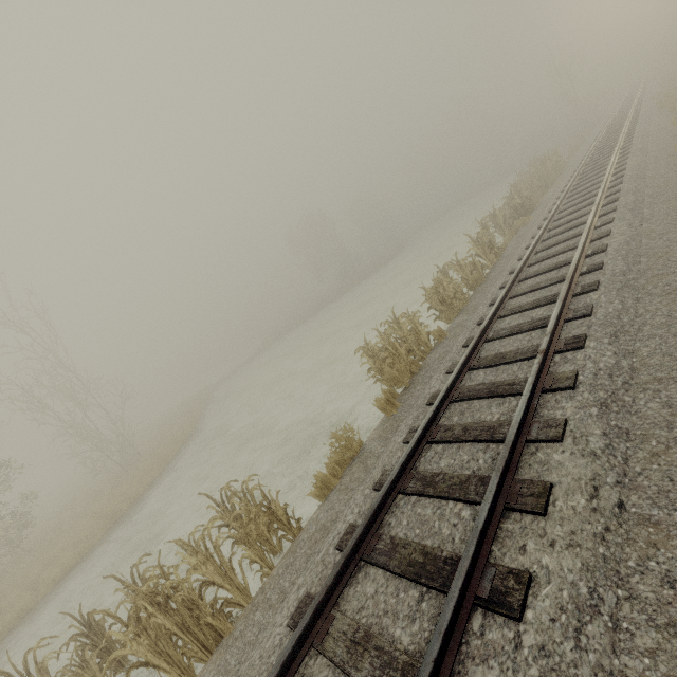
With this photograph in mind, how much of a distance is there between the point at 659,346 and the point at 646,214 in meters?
6.05

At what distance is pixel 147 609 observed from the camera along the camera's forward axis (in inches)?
198

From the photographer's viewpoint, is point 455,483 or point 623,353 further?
point 623,353

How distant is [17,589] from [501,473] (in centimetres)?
1892

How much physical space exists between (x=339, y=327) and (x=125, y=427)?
17662mm

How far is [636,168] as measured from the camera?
11969mm

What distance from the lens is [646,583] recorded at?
8.55 feet

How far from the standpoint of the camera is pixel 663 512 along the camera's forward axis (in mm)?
2932

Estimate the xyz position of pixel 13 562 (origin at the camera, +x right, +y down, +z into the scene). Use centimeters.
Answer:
(-1715, 1179, 1784)

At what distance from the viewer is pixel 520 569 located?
306 cm

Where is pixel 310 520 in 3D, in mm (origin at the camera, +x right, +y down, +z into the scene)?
(-497, 3236, 6004)

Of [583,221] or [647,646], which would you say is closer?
[647,646]

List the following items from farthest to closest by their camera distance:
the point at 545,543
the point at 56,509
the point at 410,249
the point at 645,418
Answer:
the point at 410,249 > the point at 56,509 > the point at 645,418 > the point at 545,543

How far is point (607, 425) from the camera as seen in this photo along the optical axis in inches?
153

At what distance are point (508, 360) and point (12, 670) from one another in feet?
49.3

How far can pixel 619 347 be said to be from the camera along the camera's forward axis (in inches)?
192

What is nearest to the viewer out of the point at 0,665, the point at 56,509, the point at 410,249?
the point at 0,665

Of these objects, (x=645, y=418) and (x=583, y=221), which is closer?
(x=645, y=418)

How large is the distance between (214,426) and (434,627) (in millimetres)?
20094
